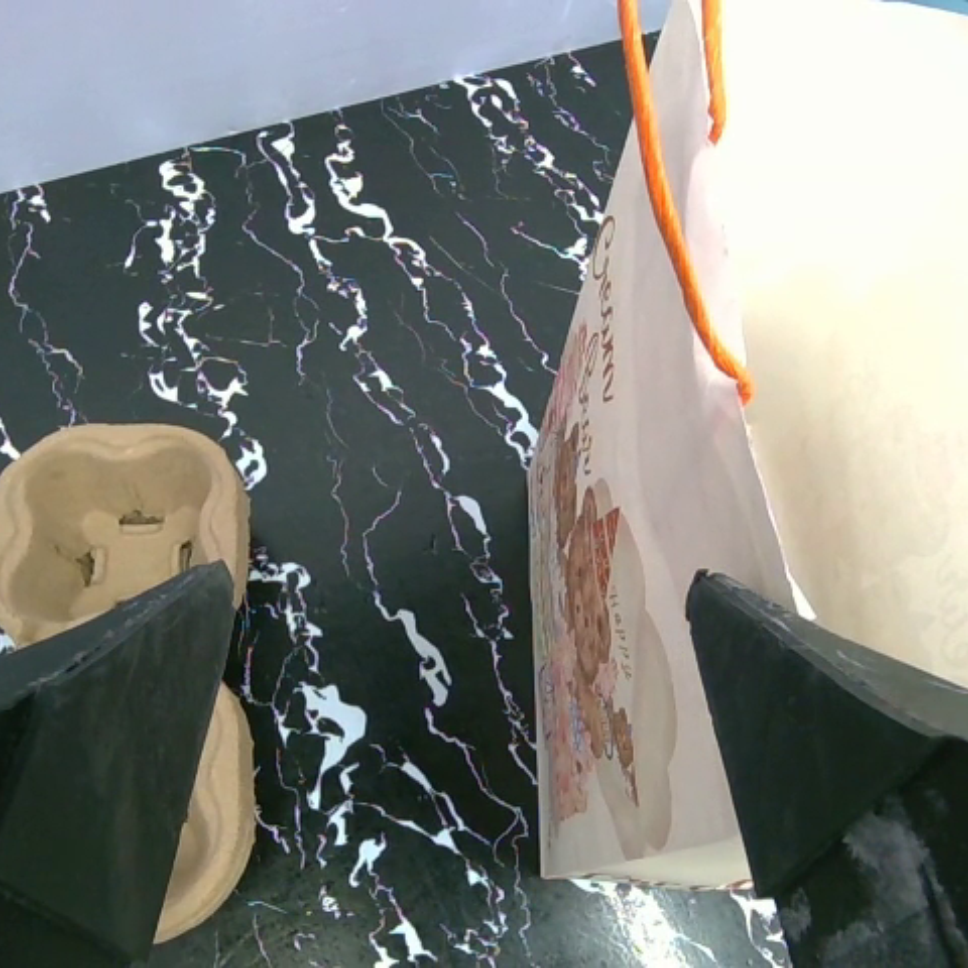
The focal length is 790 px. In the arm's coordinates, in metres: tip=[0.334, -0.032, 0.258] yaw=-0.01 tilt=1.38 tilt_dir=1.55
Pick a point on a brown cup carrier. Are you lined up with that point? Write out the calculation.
Brown cup carrier: pixel (105, 509)
Where the gripper would land if it went straight down: (440, 794)
Error right in the image ≈ -0.167 m
Error up in the image ≈ 0.122 m
Image right, in the arm's axes = (cos(yaw), sin(yaw)) = (cos(-0.01), sin(-0.01)) = (1.000, -0.010)
Image up, in the arm's axes = (-sin(yaw), cos(yaw)) = (0.010, 1.000)
Move = error right * image right + error up * image up = -0.167 * (1.000, -0.010) + 0.122 * (0.010, 1.000) = (-0.166, 0.124) m
Goal = tip + move = (0.334, -0.032) + (-0.166, 0.124) = (0.168, 0.092) m
Length of the move = sqrt((-0.166)^2 + 0.124^2) = 0.207 m
Lined up (within 0.02 m)? 0.207 >= 0.02, so no
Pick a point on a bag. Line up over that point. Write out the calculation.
Bag: pixel (908, 180)
Where the gripper would land if it went straight down: (440, 794)
Error right in the image ≈ 0.140 m
Error up in the image ≈ 0.152 m
Image right, in the arm's axes = (cos(yaw), sin(yaw)) = (cos(-0.01), sin(-0.01)) = (1.000, -0.010)
Image up, in the arm's axes = (-sin(yaw), cos(yaw)) = (0.010, 1.000)
Move = error right * image right + error up * image up = 0.140 * (1.000, -0.010) + 0.152 * (0.010, 1.000) = (0.142, 0.151) m
Goal = tip + move = (0.334, -0.032) + (0.142, 0.151) = (0.476, 0.119) m
Length of the move = sqrt(0.142^2 + 0.151^2) = 0.207 m
Lined up before moving (within 0.02 m)? 0.207 >= 0.02, so no
